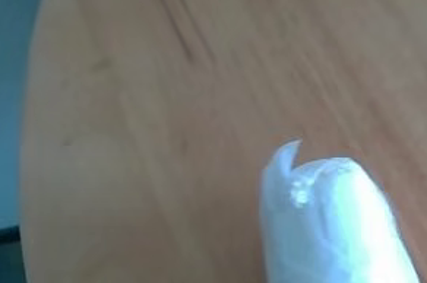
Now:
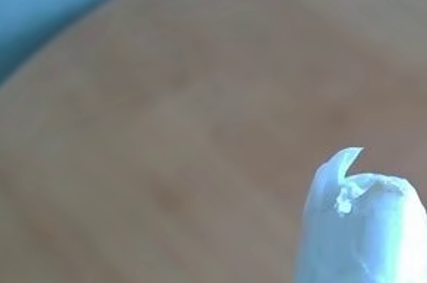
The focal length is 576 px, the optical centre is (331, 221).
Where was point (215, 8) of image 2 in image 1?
out of view
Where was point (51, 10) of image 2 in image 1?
out of view
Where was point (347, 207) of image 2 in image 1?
moved
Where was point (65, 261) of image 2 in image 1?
out of view
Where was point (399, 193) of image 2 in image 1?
moved
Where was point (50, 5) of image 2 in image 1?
out of view
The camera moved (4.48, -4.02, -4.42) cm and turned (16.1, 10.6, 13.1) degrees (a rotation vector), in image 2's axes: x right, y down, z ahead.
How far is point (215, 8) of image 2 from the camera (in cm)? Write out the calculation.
Same point in image 1: out of view, so can't triangulate
Depth: about 41.0 cm
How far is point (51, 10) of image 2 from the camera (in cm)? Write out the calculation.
Same point in image 1: out of view, so can't triangulate
Depth: about 42.2 cm
